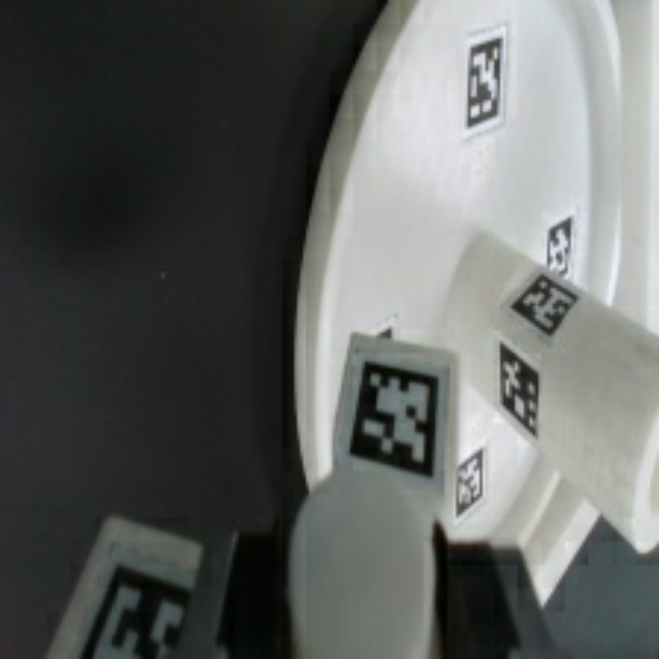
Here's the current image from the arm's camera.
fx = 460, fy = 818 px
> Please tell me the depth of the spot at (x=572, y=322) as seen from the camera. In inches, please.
7.2 in from the camera.
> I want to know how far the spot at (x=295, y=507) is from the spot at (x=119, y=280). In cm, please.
Straight line: 9.6 cm.
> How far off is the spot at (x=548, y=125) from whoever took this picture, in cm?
I'd say 23.9 cm.
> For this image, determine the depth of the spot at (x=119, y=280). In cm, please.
It's roughly 15.6 cm from the lens.
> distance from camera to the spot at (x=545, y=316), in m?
Depth: 0.193 m.
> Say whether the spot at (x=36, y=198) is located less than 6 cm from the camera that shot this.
no
